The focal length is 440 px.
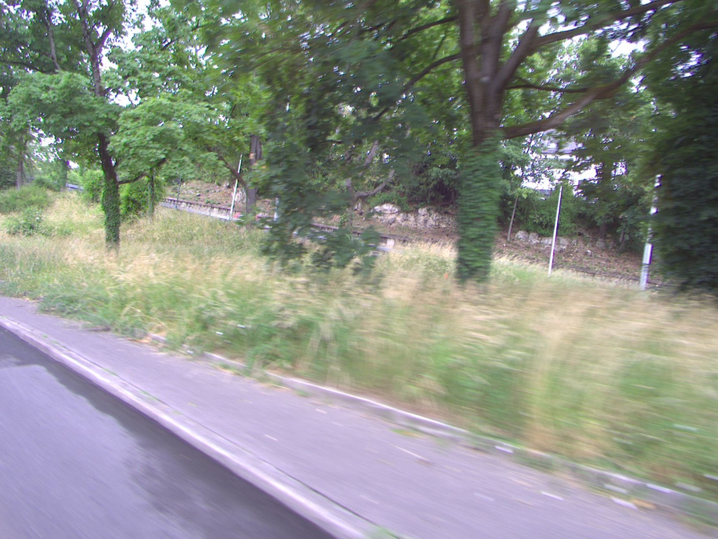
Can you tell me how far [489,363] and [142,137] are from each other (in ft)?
37.4

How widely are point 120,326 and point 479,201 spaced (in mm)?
6887

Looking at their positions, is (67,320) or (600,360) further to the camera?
(67,320)

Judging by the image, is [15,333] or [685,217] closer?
[15,333]

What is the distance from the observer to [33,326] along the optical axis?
7800mm

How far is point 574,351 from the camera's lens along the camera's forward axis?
4.57 metres

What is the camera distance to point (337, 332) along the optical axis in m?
5.55

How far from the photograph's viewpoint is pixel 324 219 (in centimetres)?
1047

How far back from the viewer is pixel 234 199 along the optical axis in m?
48.9

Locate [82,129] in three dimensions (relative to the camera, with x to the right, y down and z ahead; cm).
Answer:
(-946, -462, 1567)

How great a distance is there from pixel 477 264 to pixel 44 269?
38.2 feet

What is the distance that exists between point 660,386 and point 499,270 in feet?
63.6

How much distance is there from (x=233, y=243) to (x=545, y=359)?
25.2 metres

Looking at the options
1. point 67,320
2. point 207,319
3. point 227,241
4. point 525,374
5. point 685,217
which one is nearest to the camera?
point 525,374

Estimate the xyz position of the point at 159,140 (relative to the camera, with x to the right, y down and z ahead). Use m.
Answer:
(-5.57, -3.46, 12.71)

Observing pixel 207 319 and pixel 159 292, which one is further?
pixel 159 292

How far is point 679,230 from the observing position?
1220 centimetres

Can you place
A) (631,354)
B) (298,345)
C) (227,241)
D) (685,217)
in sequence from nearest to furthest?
(631,354)
(298,345)
(685,217)
(227,241)

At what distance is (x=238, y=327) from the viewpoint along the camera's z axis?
19.4 ft

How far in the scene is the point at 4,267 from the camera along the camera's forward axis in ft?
45.0

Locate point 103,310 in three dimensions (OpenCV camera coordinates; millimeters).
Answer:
(-4501, 696, 7979)

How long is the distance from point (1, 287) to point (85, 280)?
380cm

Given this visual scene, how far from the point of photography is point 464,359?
15.1ft
